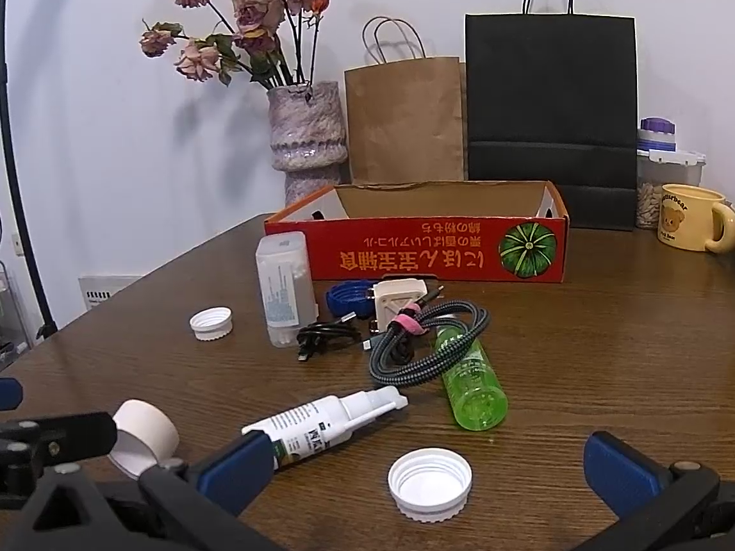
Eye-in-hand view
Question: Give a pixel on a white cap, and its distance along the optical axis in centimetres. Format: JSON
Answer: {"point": [430, 485], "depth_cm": 22}

